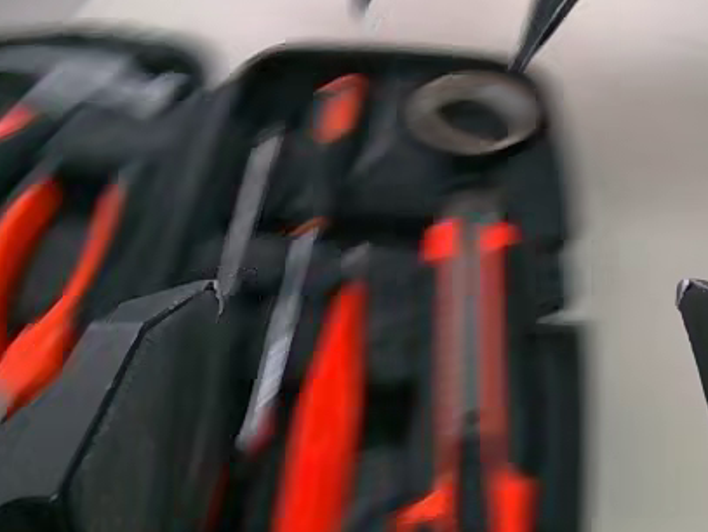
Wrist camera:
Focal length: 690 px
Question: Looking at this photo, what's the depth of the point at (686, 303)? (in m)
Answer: around 0.099 metres

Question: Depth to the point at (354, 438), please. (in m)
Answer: around 0.204 metres

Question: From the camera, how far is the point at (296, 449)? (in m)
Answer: around 0.196 metres

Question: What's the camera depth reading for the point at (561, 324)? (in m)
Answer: around 0.217 metres

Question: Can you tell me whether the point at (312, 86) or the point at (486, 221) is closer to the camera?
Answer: the point at (486, 221)

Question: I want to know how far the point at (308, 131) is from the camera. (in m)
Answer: around 0.287 metres

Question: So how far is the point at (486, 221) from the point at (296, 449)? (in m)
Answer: around 0.106 metres

